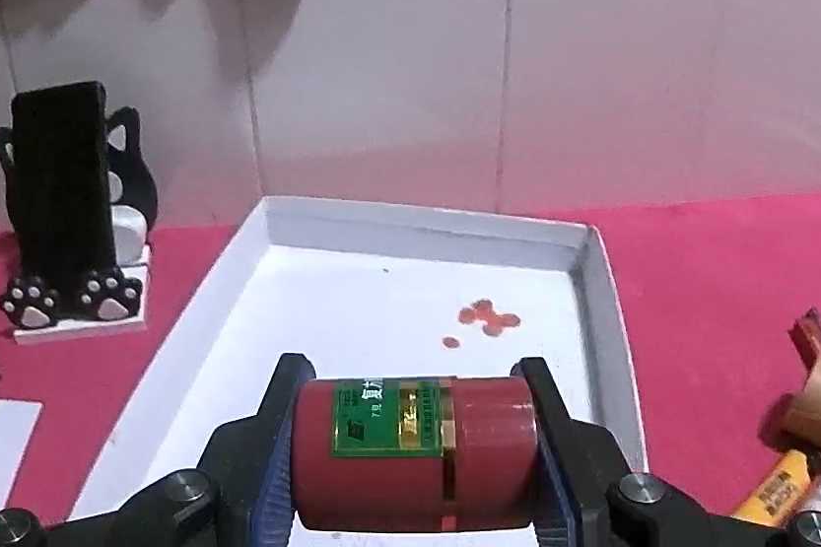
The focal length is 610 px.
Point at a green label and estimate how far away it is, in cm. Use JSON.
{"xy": [380, 419], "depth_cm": 9.6}
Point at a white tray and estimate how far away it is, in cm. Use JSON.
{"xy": [365, 290], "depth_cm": 41.9}
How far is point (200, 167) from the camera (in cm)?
45.5
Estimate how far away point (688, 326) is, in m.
0.39
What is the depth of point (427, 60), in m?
0.44
